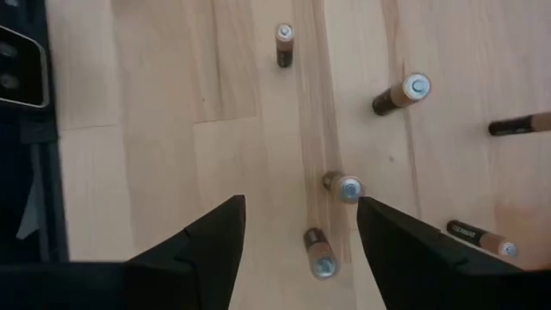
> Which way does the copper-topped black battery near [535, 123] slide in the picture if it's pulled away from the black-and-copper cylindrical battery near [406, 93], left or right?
right
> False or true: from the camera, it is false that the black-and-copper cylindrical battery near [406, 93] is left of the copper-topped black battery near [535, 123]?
false
